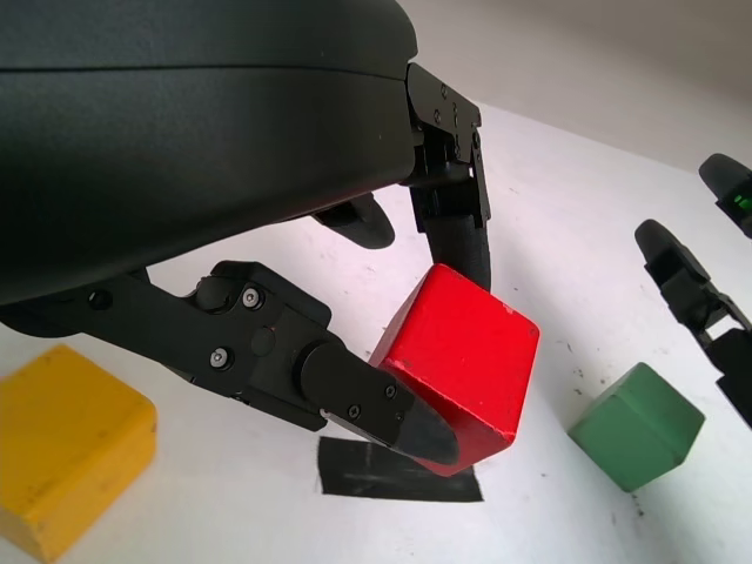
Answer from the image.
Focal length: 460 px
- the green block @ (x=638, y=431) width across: 6.2cm
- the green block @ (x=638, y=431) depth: 24.8cm
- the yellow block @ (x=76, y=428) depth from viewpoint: 14.5cm
